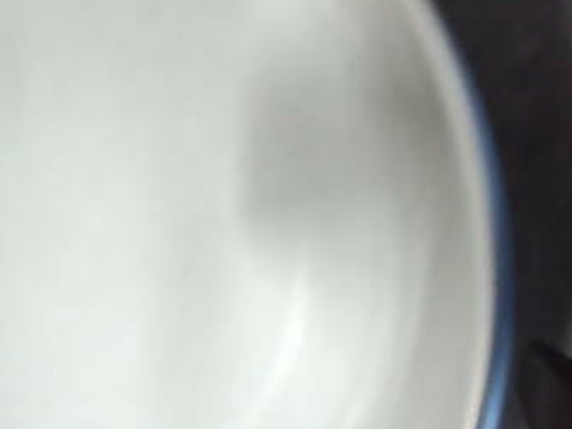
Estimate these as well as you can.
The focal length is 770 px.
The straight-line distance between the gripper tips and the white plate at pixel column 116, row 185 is 9 centimeters.
